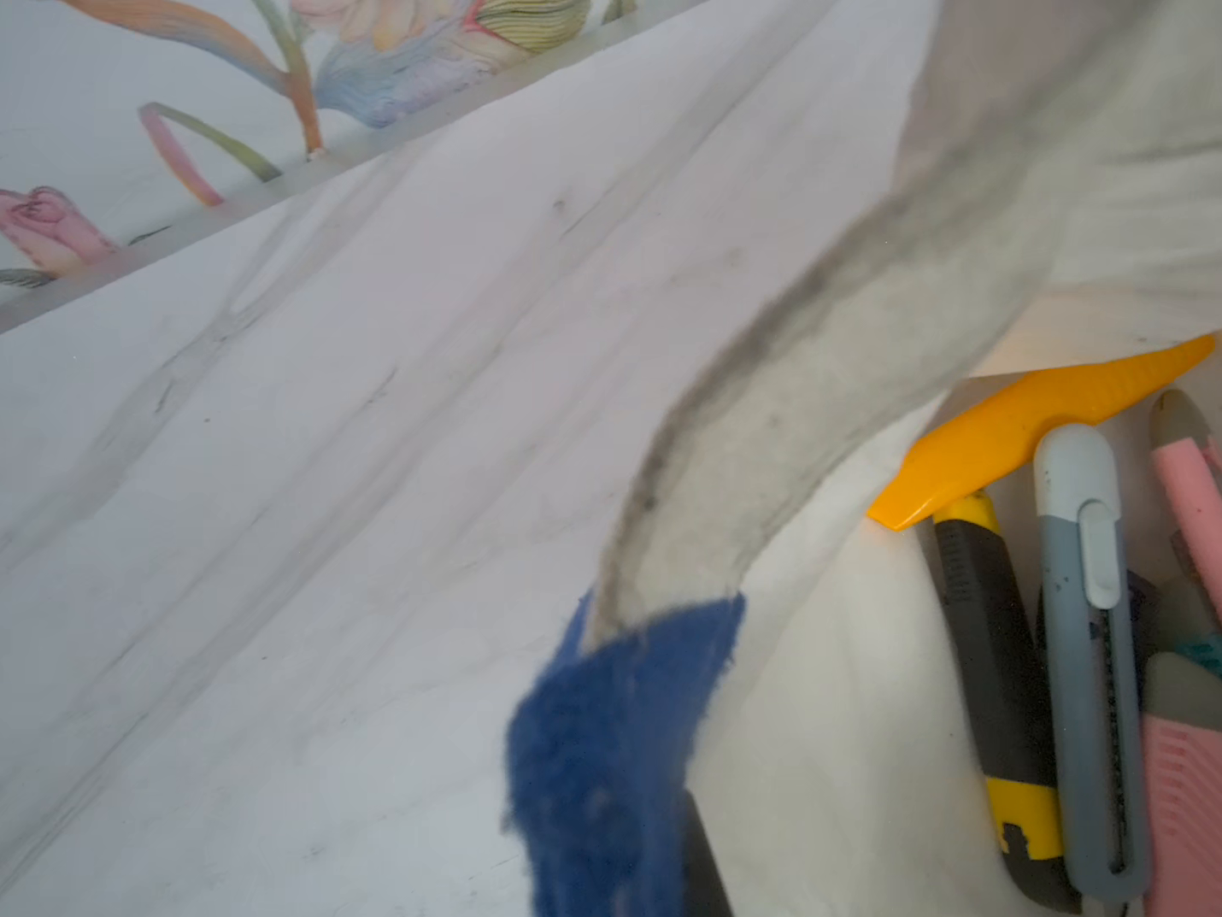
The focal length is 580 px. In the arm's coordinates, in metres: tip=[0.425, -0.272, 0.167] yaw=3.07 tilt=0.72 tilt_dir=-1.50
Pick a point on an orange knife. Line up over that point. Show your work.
Orange knife: pixel (1037, 416)
Spot straight below the gripper: (704, 719)
Offset right in the picture ≈ 0.119 m
Offset up in the picture ≈ 0.100 m
Picture right, in the arm's axes = (cos(yaw), sin(yaw)) = (cos(3.07), sin(3.07)) = (-0.997, 0.072)
Picture up, in the arm's axes = (-sin(yaw), cos(yaw)) = (-0.072, -0.997)
Move = offset right × picture right + offset up × picture up = 0.119 × (-0.997, 0.072) + 0.100 × (-0.072, -0.997) = (-0.126, -0.091) m
Goal = tip + move = (0.425, -0.272) + (-0.126, -0.091) = (0.299, -0.363) m
Distance to move = √((-0.126)² + (-0.091)²) = 0.155 m
Lined up already (within 0.02 m)? 0.155 ≥ 0.02, so no
